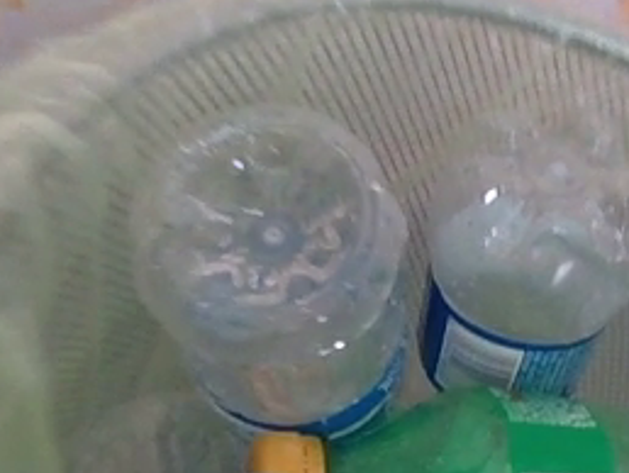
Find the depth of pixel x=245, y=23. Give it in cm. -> 21.6
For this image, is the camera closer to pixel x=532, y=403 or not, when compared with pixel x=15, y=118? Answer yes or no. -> No
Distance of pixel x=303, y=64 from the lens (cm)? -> 24.0
